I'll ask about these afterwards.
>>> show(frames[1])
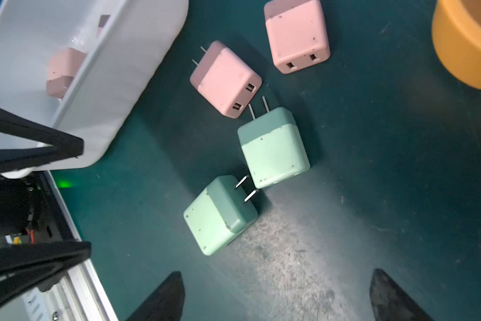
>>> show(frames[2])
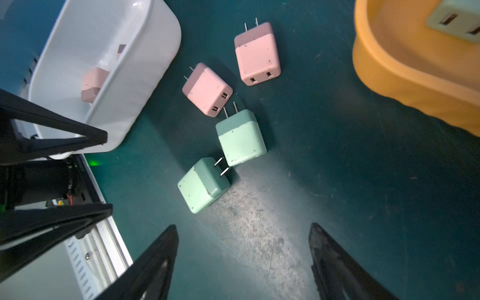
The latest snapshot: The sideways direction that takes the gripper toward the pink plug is left.
